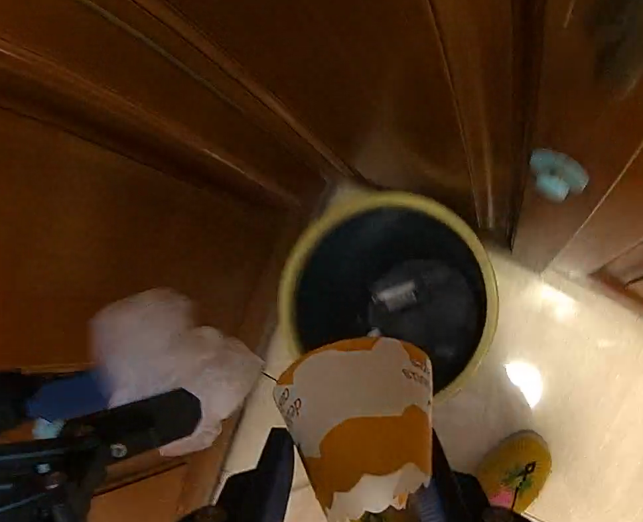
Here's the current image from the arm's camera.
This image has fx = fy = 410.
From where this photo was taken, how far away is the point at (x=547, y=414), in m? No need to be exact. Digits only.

0.52

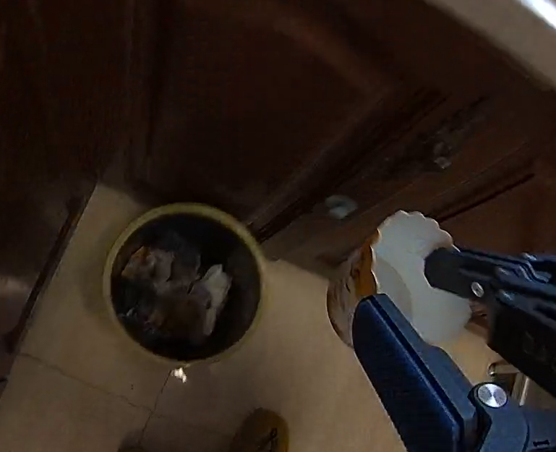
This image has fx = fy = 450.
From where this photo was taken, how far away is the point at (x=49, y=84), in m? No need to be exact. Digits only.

0.36

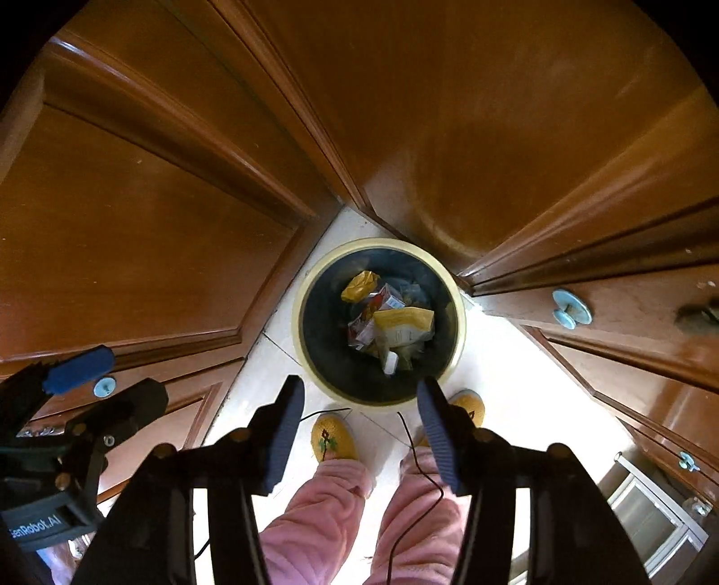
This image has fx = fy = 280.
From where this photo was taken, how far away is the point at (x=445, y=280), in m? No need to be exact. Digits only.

0.36

